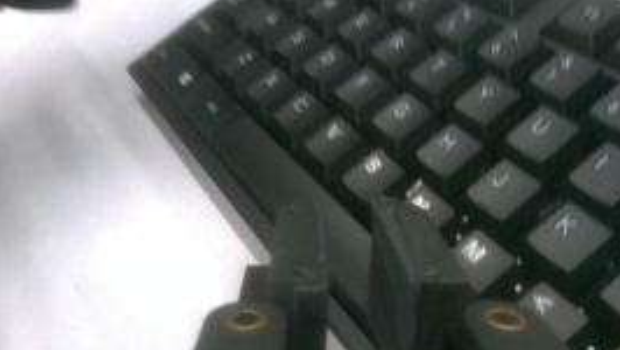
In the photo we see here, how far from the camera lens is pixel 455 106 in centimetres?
14.6

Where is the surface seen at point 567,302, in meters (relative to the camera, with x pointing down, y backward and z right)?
(0.027, -0.106, 0.054)

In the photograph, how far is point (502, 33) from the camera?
15.6 cm

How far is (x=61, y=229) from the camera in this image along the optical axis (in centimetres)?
19.5

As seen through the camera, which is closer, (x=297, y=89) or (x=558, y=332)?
(x=558, y=332)

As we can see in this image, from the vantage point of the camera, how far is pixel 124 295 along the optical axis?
0.168 meters

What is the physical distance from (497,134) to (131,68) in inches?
6.13

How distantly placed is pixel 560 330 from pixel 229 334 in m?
0.074

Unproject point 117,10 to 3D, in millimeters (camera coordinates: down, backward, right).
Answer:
(-91, -283, -106)

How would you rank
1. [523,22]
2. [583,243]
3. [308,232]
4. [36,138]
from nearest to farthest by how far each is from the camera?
[308,232], [583,243], [523,22], [36,138]

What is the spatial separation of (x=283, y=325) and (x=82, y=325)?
12.7cm

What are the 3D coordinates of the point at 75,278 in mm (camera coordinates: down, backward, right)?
(37, -178, -84)

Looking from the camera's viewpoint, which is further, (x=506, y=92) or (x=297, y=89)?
(x=297, y=89)

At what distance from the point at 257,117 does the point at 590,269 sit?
0.112 m

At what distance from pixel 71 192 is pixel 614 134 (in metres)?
0.192

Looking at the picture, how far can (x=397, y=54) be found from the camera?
0.166 meters

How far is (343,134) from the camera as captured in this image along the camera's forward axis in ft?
0.504

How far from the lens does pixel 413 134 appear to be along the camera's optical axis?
0.477 ft

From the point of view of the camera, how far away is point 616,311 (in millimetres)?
102

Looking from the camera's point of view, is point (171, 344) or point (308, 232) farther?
point (171, 344)

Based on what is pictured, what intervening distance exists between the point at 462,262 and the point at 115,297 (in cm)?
11.5

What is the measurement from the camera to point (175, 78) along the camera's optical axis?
20.0 centimetres

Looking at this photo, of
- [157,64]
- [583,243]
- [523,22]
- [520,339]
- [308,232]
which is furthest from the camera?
[157,64]
